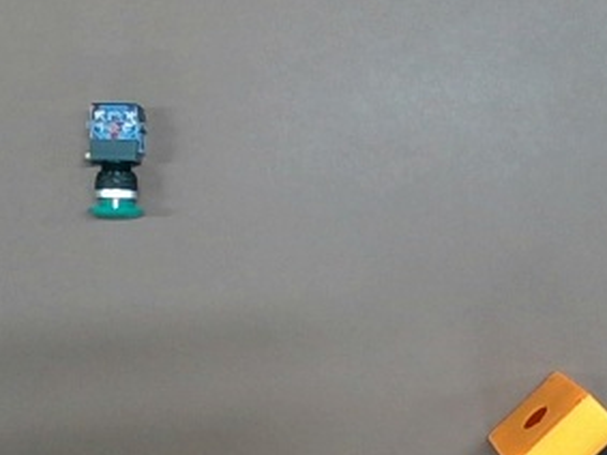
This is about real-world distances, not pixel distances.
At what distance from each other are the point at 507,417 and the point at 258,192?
249mm

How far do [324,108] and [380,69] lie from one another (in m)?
0.048

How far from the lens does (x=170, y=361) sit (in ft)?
2.019

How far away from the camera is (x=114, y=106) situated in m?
0.582

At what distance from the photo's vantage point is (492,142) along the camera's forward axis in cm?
60.5

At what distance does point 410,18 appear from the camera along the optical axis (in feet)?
1.971

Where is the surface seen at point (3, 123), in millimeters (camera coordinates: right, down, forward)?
(-219, -76, 608)

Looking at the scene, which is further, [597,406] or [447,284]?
[447,284]

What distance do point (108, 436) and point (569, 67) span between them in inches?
17.10

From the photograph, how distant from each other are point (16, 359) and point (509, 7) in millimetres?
443

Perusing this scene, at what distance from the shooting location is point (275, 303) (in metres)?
0.612

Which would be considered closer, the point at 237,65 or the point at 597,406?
the point at 597,406

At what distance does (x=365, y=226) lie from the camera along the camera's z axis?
60.9cm

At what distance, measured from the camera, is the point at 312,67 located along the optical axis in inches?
23.75

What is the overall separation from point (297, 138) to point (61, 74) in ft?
0.581

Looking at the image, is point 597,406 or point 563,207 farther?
point 563,207

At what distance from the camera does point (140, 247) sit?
2.006ft

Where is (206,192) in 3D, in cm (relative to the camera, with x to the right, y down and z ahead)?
(-7.1, -2.5, 60.9)

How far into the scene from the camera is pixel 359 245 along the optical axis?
1.999 feet

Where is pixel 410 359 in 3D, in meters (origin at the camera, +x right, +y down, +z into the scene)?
(0.079, 0.098, 0.613)

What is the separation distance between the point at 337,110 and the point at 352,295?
0.441ft
